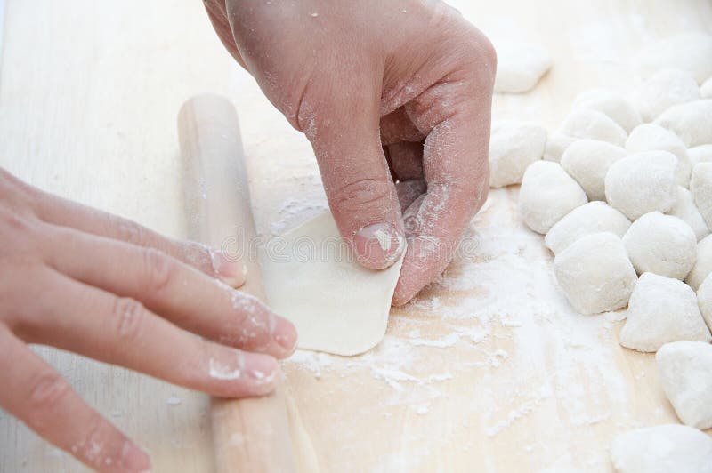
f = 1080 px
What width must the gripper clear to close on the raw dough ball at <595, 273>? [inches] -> 1.0 inches
